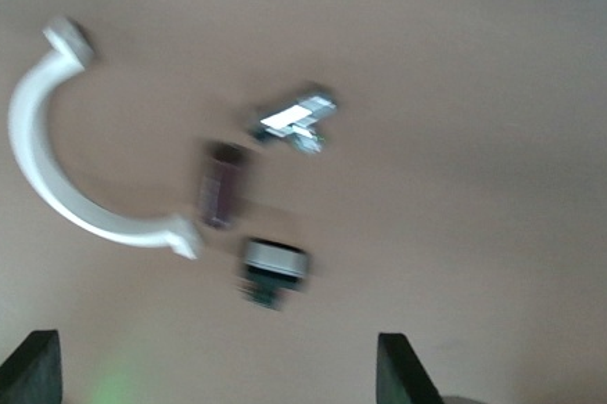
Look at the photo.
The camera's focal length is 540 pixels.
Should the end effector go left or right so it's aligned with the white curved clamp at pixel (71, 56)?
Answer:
My answer: left.
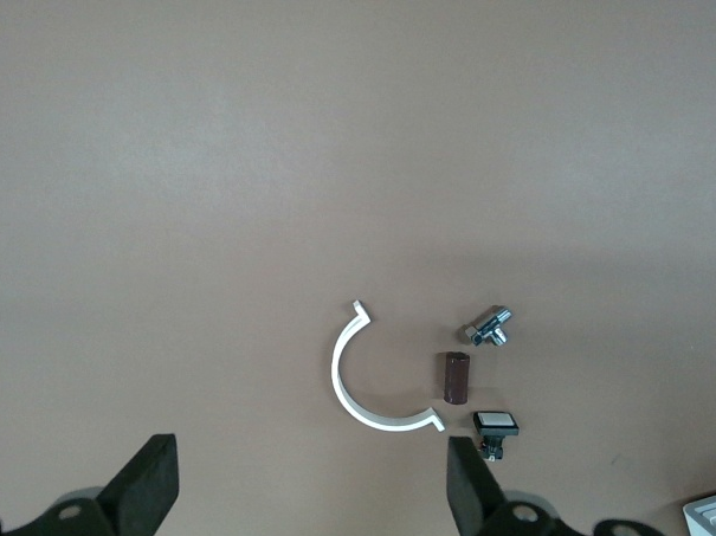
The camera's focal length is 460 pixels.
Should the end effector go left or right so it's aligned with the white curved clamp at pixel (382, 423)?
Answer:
My answer: right.
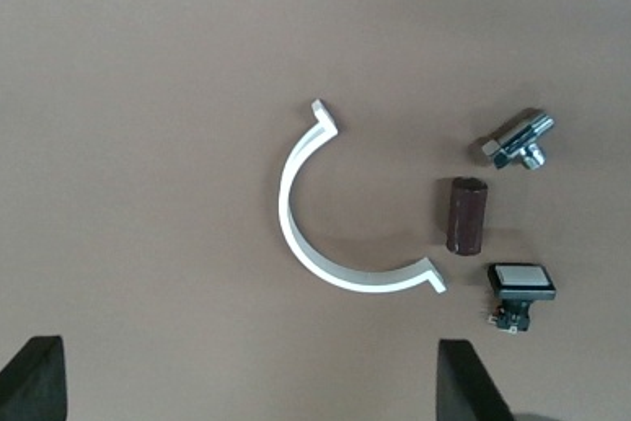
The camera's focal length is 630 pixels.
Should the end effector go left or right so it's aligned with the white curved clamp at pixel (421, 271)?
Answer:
My answer: right.
